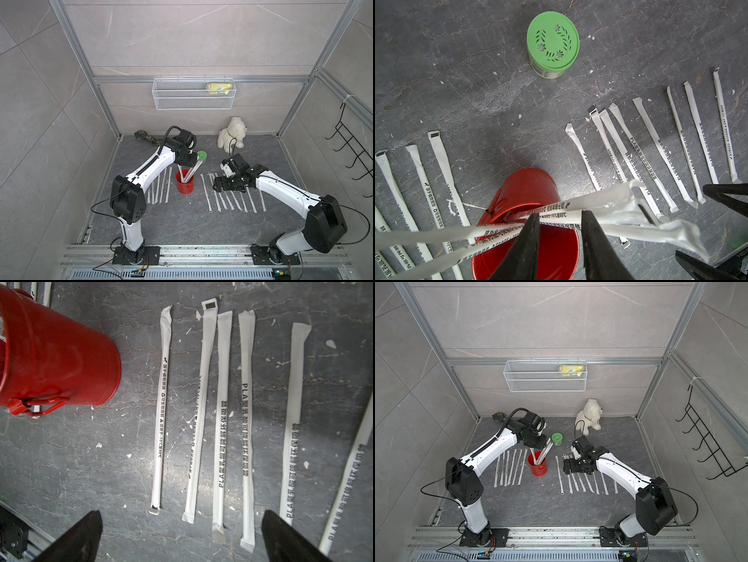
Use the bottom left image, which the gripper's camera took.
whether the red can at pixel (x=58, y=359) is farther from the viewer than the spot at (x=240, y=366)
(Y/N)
N
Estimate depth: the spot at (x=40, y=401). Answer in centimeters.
14.2 cm, roughly.
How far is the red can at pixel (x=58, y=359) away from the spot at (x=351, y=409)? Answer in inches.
I'd say 10.3 in.
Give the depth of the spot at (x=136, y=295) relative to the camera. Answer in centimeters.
It's 19.9 cm away.
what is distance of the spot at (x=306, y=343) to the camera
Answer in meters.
0.155 m, roughly.
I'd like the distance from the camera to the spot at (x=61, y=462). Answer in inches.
Approximately 10.5 in.
